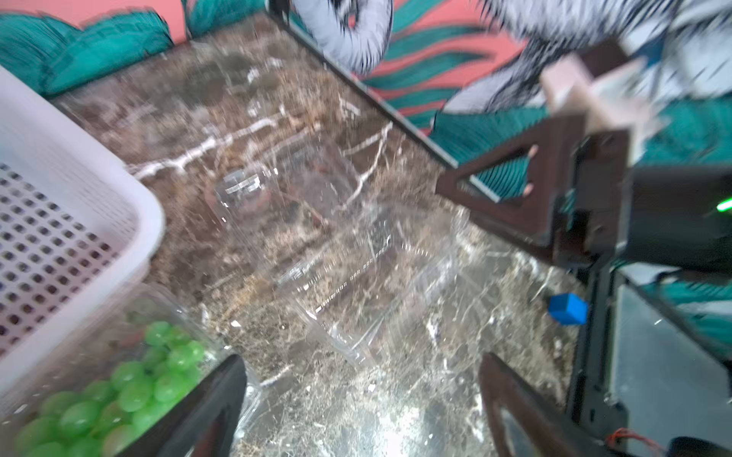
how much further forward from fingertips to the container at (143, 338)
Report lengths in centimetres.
10.6 centimetres

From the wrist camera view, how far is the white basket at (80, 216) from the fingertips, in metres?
0.324 metres

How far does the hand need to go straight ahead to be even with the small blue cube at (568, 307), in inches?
8.2 inches

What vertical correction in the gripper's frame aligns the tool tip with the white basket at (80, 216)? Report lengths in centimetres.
Down by 2.2 centimetres

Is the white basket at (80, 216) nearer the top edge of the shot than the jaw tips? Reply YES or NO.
YES

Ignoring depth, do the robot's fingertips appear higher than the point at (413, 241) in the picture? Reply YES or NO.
NO

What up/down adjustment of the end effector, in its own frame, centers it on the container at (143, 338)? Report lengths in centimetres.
Down by 11.2 centimetres

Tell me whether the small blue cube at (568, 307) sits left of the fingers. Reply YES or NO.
NO

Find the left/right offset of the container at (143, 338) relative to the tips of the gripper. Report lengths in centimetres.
Left by 20.2 centimetres

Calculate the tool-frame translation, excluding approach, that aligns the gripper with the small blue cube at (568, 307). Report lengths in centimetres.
Right by 29.4 centimetres, down by 17.6 centimetres

